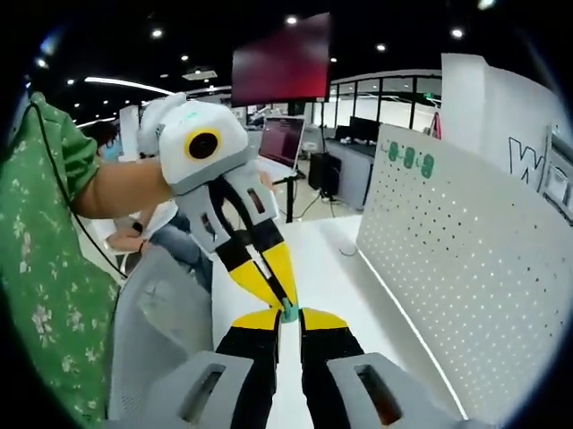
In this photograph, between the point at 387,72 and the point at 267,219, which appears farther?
the point at 387,72

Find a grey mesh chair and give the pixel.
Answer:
(161, 322)

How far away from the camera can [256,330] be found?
79 mm

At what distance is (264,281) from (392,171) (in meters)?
0.376

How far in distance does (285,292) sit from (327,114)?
591.8 cm

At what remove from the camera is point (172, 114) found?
0.109 metres

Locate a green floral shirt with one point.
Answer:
[45,268]

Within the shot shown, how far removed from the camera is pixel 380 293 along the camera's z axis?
0.411 m

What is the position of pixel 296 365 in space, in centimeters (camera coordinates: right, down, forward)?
(1.3, 26.4, 27.0)

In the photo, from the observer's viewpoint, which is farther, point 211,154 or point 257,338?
point 211,154

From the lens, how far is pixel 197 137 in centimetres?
11.0

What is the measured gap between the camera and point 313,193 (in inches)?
112.50

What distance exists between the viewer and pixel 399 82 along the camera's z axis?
8.876ft

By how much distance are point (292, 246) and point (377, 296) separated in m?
0.286

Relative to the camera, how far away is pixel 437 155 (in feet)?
0.795

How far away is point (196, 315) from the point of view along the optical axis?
31.7 centimetres

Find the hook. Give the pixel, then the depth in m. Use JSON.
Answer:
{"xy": [289, 310], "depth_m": 0.133}

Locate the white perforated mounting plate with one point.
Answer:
[466,268]

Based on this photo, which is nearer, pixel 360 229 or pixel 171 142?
pixel 171 142

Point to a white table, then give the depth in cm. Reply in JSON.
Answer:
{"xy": [331, 259], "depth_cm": 52.1}

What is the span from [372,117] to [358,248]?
4570 millimetres

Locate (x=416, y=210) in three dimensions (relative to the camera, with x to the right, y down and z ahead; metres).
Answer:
(0.253, -0.021, 0.316)
